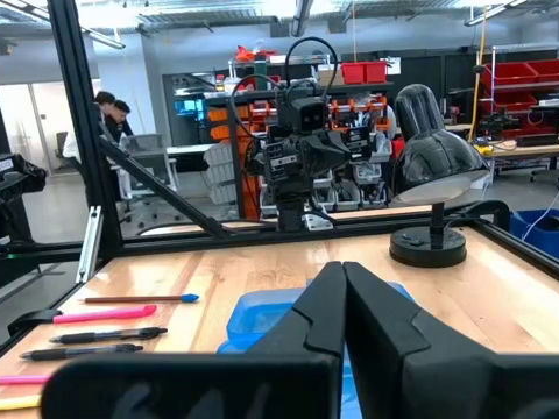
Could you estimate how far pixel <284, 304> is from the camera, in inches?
Its depth is about 20 in.
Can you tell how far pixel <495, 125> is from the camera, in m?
The depth is 2.85 m.
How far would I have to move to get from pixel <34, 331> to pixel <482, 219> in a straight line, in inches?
roughly 30 in
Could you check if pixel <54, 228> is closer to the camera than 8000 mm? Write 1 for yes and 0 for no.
1
